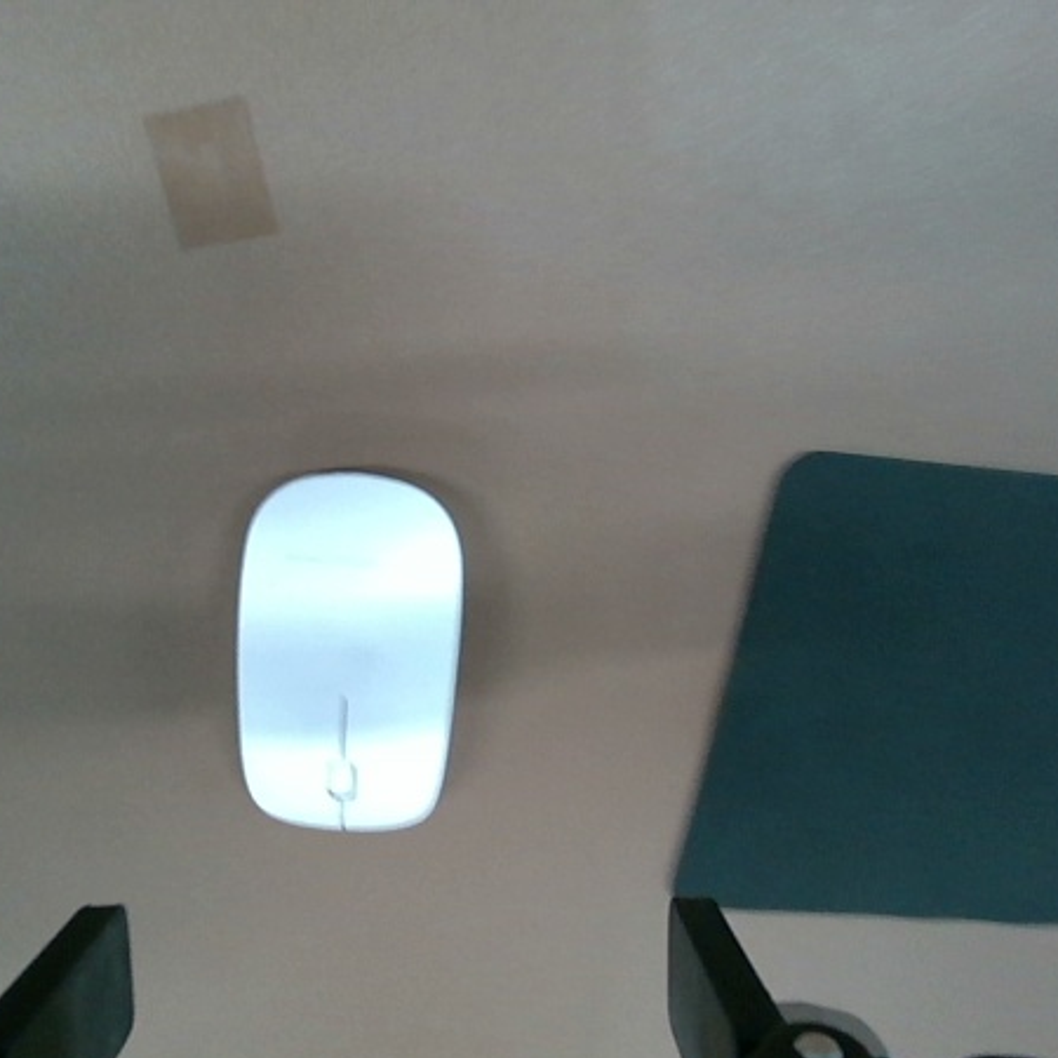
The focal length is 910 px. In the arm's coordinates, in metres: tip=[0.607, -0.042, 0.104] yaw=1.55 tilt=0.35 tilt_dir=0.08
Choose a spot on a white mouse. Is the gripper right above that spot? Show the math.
White mouse: at (353, 682)
Spot straight below the gripper: (408, 656)
Error right in the picture ≈ -0.015 m
Error up in the picture ≈ -0.006 m
Picture right, in the arm's axes = (cos(yaw), sin(yaw)) = (cos(1.55), sin(1.55)) = (0.021, 1.000)
Picture up, in the arm's axes = (-sin(yaw), cos(yaw)) = (-1.000, 0.021)
Move = error right × picture right + error up × picture up = -0.015 × (0.021, 1.000) + (-0.006) × (-1.000, 0.021) = (0.006, -0.015) m
Goal = tip + move = (0.607, -0.042) + (0.006, -0.015) = (0.613, -0.057) m
Distance to move = √(0.006² + (-0.015)²) = 0.016 m
Lined up (within 0.02 m)? 0.016 < 0.02, so yes
